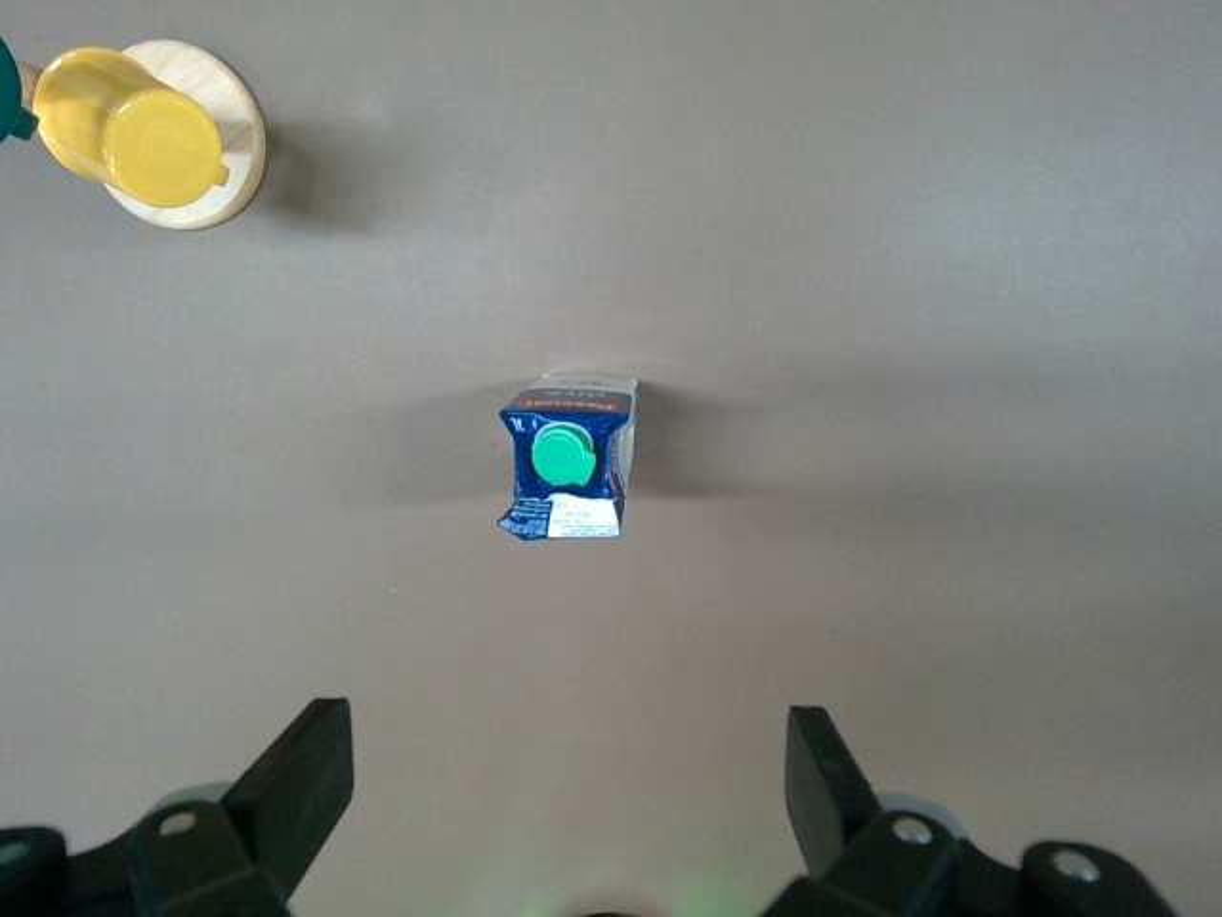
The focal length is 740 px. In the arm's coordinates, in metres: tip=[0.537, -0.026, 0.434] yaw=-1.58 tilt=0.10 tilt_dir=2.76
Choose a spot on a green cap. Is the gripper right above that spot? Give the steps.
Green cap: at (562, 453)
Spot straight below the gripper: (613, 504)
Gap right in the picture: about -0.026 m
Gap up in the picture: about 0.028 m
Picture right, in the arm's axes = (cos(yaw), sin(yaw)) = (cos(-1.58), sin(-1.58)) = (-0.009, -1.000)
Picture up, in the arm's axes = (-sin(yaw), cos(yaw)) = (1.000, -0.009)
Move = gap right * picture right + gap up * picture up = -0.026 * (-0.009, -1.000) + 0.028 * (1.000, -0.009) = (0.028, 0.026) m
New position = tip + move = (0.537, -0.026) + (0.028, 0.026) = (0.565, 0.000) m
Distance to move = sqrt(0.028^2 + 0.026^2) = 0.038 m
Lined up (within 0.02 m)? 0.038 >= 0.02, so no
